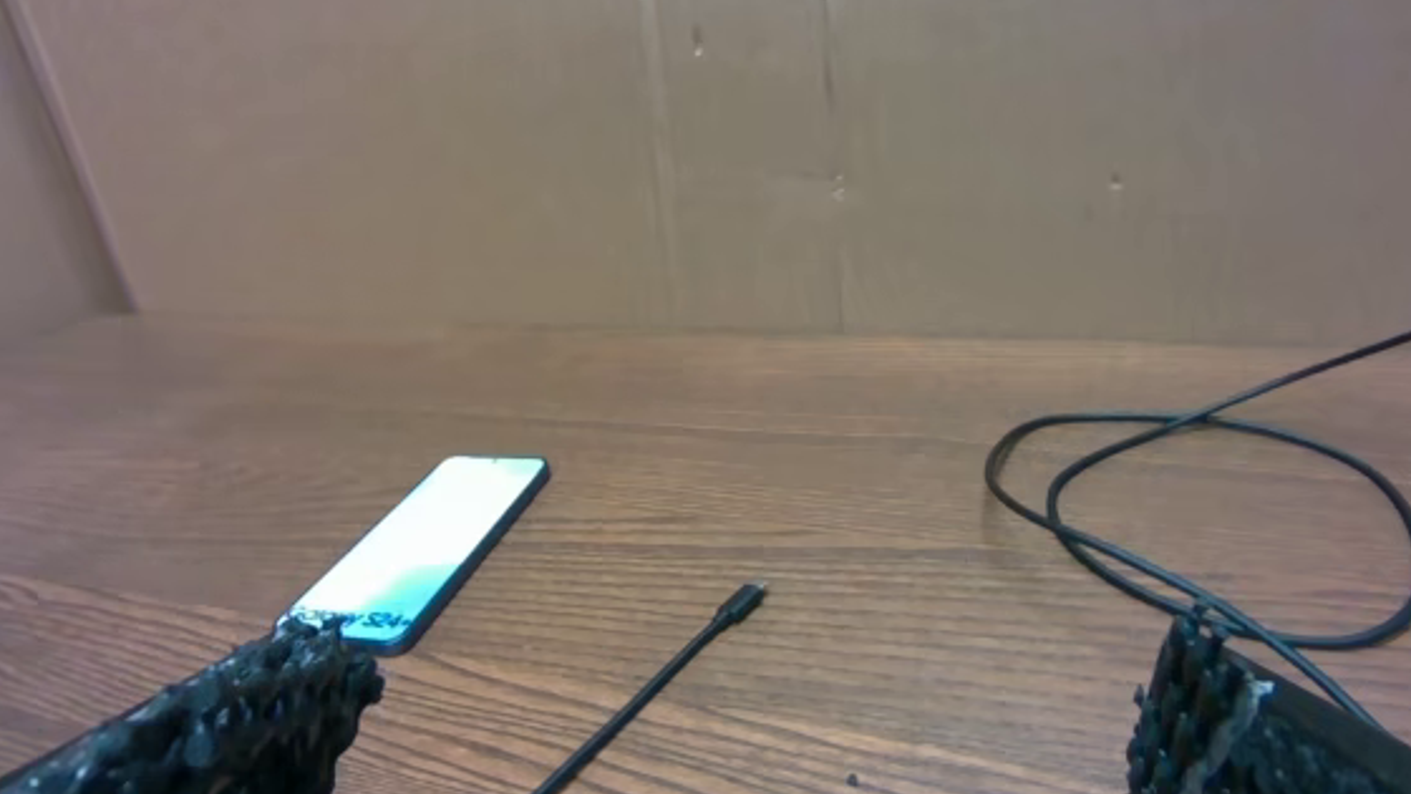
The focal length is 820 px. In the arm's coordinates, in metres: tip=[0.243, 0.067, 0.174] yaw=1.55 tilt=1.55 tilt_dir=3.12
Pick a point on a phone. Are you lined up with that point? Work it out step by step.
Phone: pixel (386, 591)
Going straight down, the gripper lands: below the picture
Gap right in the picture: about -0.204 m
Gap up in the picture: about 0.243 m
Picture right, in the arm's axes = (cos(yaw), sin(yaw)) = (cos(1.55), sin(1.55)) = (0.021, 1.000)
Picture up, in the arm's axes = (-sin(yaw), cos(yaw)) = (-1.000, 0.021)
Move = gap right * picture right + gap up * picture up = -0.204 * (0.021, 1.000) + 0.243 * (-1.000, 0.021) = (-0.247, -0.199) m
Target = tip + move = (0.243, 0.067) + (-0.247, -0.199) = (-0.004, -0.132) m
Length of the move = sqrt((-0.247)^2 + (-0.199)^2) = 0.317 m
Lined up (within 0.02 m)? 0.317 >= 0.02, so no
